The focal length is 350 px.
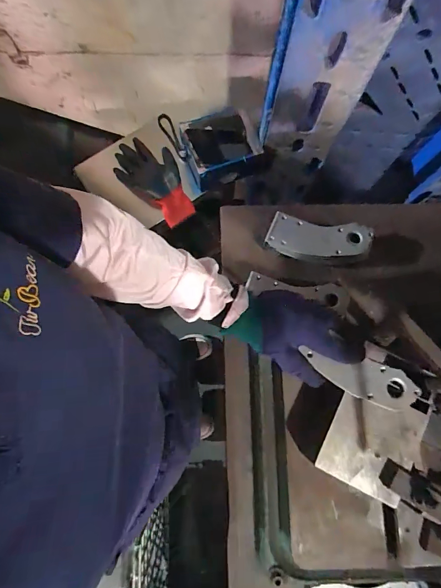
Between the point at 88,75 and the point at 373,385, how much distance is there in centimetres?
85.0

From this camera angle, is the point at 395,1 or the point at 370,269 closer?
the point at 395,1

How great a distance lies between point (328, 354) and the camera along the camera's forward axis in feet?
1.529

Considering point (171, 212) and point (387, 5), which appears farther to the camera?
point (171, 212)

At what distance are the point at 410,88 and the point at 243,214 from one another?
44.4cm

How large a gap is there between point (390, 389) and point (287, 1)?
0.643m

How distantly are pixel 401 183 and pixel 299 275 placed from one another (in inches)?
21.52

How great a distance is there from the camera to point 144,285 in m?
0.413

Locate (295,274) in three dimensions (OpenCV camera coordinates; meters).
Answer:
(0.147, -0.039, 0.687)

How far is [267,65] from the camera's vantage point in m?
0.760

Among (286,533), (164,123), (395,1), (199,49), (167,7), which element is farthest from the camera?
(164,123)

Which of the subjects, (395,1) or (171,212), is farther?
(171,212)

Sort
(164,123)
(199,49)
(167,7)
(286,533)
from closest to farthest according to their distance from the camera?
1. (286,533)
2. (167,7)
3. (199,49)
4. (164,123)

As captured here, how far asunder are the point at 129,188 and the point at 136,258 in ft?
1.539

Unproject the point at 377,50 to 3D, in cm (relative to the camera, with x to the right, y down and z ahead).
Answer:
(22.8, -35.2, 50.8)

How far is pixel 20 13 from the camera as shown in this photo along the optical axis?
0.632 metres

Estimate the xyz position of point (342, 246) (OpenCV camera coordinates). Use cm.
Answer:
(21.4, -8.3, 61.3)

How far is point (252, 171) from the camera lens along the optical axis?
0.832 metres

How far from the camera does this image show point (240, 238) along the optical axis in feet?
2.267

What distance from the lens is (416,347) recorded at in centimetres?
46.9

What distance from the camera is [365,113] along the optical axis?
2.653 ft

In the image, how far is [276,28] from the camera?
2.204ft

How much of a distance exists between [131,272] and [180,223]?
39.6cm
